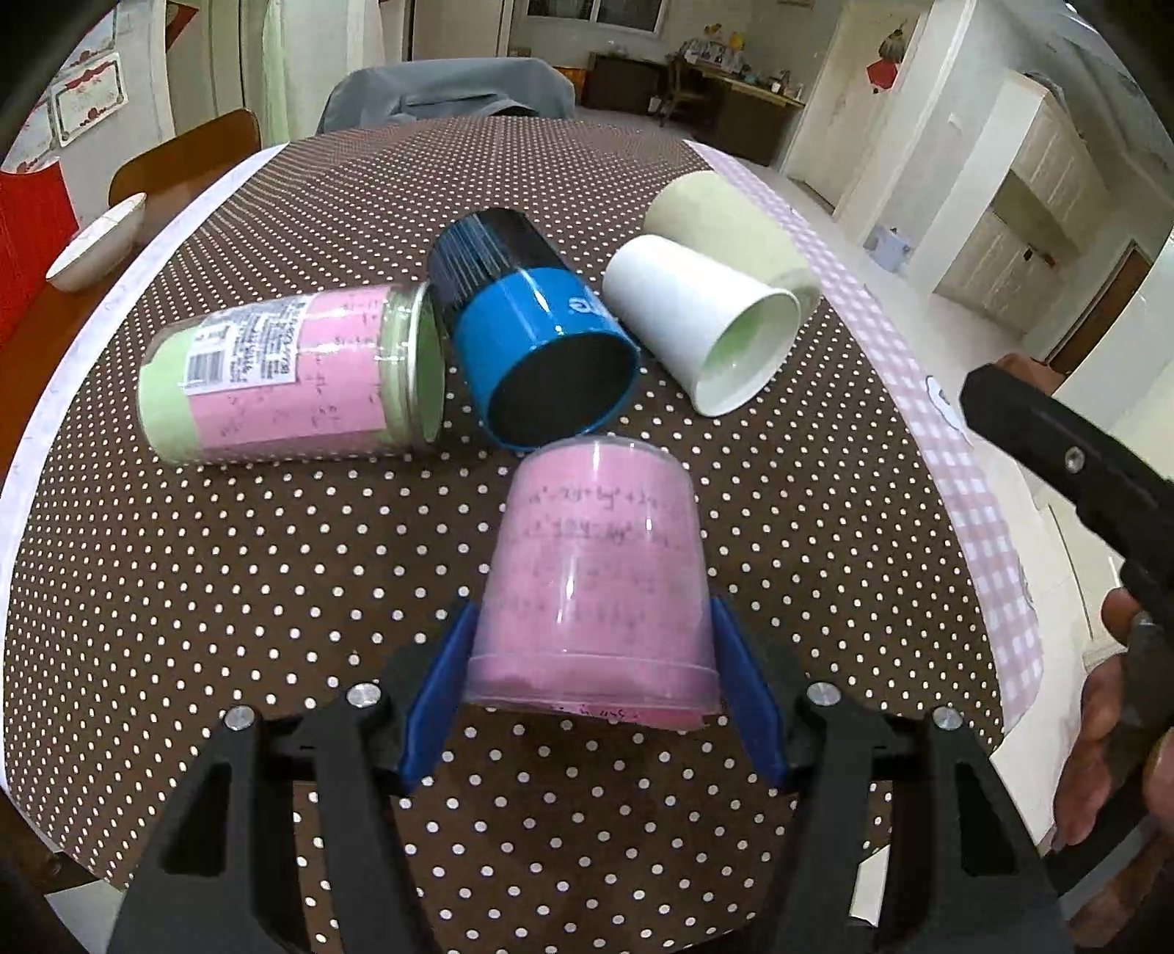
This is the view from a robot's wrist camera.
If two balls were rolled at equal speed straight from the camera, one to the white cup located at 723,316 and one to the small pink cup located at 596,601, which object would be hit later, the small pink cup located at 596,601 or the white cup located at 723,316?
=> the white cup
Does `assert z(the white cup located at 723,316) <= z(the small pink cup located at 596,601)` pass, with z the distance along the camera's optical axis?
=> no
